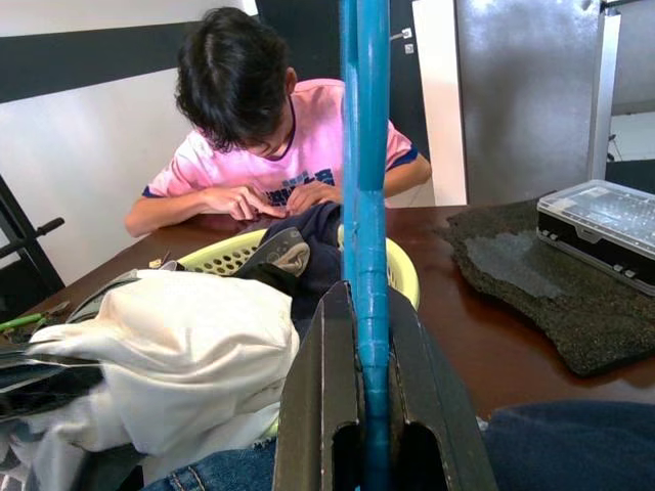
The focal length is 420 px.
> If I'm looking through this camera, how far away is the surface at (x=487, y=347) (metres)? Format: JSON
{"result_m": 0.357}
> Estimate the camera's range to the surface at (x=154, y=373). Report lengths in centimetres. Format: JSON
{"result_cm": 19.6}
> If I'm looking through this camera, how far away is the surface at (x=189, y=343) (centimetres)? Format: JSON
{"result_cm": 21.7}
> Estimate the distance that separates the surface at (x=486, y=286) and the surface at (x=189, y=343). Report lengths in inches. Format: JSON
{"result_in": 11.9}
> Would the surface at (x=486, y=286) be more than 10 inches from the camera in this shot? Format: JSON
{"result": true}
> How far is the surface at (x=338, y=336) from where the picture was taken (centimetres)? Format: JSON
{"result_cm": 8.0}
